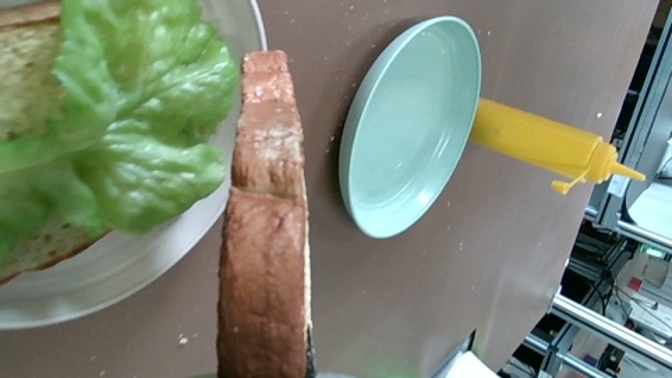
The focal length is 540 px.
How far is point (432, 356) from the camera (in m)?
0.820
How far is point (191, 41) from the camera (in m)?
0.264
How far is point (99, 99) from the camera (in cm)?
21.4
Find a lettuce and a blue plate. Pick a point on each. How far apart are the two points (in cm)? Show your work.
Lettuce: pixel (148, 76), depth ≈ 24.3 cm
Blue plate: pixel (409, 122), depth ≈ 49.8 cm
Gap in the image plane ≈ 16.4 cm
Depth gap = 49.8 − 24.3 = 25.5 cm
Distance = √(gap in the image plane² + depth gap²) = √(16.4² + 25.5²) = 30.3 cm
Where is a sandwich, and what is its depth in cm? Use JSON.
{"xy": [28, 131], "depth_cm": 21.5}
